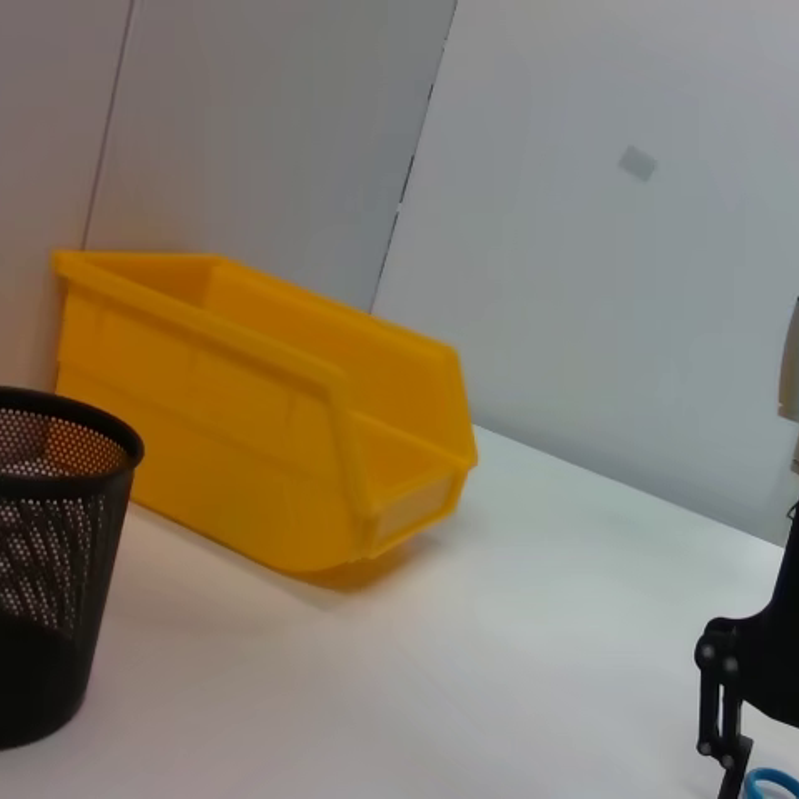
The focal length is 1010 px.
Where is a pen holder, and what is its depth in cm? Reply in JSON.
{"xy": [30, 583], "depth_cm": 33.8}
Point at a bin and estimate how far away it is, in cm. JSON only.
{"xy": [260, 416], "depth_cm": 51.1}
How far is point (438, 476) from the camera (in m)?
0.570
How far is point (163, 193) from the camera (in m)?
0.608
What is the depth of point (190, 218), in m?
0.642
